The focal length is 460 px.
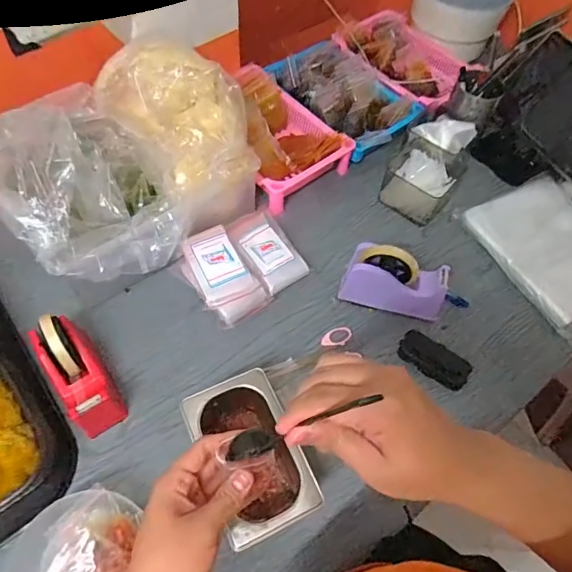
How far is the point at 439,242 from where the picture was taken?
81.9 centimetres

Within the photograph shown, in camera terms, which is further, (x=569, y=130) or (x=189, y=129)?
(x=569, y=130)

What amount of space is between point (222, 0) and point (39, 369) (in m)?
0.69

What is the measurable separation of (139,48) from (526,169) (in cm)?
76.3

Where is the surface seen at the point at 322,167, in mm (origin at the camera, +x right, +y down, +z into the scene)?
(68, -219, 857)

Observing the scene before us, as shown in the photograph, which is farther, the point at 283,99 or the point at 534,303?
the point at 283,99

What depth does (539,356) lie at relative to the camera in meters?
0.75

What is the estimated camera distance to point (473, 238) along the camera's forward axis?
82.3 centimetres

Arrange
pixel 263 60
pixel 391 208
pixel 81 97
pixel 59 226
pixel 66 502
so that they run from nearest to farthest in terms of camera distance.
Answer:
pixel 66 502 < pixel 59 226 < pixel 81 97 < pixel 391 208 < pixel 263 60

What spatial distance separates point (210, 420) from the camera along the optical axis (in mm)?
580

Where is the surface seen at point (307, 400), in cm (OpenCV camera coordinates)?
(1.4, 7.8, 31.3)

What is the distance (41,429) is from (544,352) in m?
0.76

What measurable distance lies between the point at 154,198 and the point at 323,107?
414 mm

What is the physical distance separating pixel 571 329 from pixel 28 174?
879 millimetres

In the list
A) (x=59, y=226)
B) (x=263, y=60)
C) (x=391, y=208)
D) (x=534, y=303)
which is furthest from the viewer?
(x=263, y=60)

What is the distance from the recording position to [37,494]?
575 mm

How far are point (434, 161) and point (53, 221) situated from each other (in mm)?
636

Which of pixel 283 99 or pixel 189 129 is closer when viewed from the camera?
pixel 189 129

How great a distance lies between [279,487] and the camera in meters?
0.58

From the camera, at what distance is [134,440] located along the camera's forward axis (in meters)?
0.64

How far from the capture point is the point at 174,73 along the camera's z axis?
2.245ft

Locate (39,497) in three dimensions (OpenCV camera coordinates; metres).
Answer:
(-0.307, 0.263, 0.576)

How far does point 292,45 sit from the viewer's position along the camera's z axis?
1.05 metres
